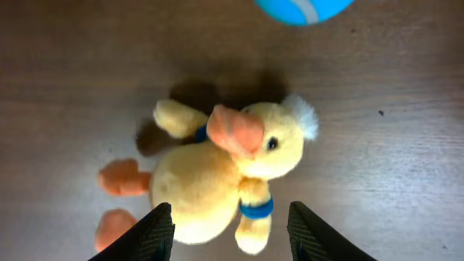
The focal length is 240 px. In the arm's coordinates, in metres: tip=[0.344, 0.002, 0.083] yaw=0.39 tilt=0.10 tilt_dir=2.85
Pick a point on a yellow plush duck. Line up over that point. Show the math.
Yellow plush duck: pixel (212, 175)
Going straight down, the gripper lands at: (238, 157)
Error right in the picture ~ -0.015 m
Error up in the picture ~ -0.010 m
Picture right, in the arm's axes = (cos(yaw), sin(yaw)) = (cos(0.39), sin(0.39)) = (0.925, 0.380)
Picture up, in the arm's axes = (-sin(yaw), cos(yaw)) = (-0.380, 0.925)
Move = error right * picture right + error up * picture up = -0.015 * (0.925, 0.380) + (-0.010) * (-0.380, 0.925) = (-0.010, -0.015) m
Target = tip + move = (0.344, 0.002) + (-0.010, -0.015) = (0.334, -0.013) m
Distance to move = sqrt((-0.010)**2 + (-0.015)**2) = 0.018 m
Lined up before moving (within 0.02 m)? 0.018 < 0.02, so yes
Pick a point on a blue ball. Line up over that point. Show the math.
Blue ball: pixel (295, 11)
Going straight down, the gripper lands at: (238, 157)
Error right in the picture ~ 0.025 m
Error up in the picture ~ 0.077 m
Picture right, in the arm's axes = (cos(yaw), sin(yaw)) = (cos(0.39), sin(0.39)) = (0.925, 0.380)
Picture up, in the arm's axes = (-sin(yaw), cos(yaw)) = (-0.380, 0.925)
Move = error right * picture right + error up * picture up = 0.025 * (0.925, 0.380) + 0.077 * (-0.380, 0.925) = (-0.006, 0.081) m
Target = tip + move = (0.344, 0.002) + (-0.006, 0.081) = (0.338, 0.083) m
Distance to move = sqrt((-0.006)**2 + 0.081**2) = 0.081 m
Lined up before moving (within 0.02 m)? 0.081 >= 0.02, so no
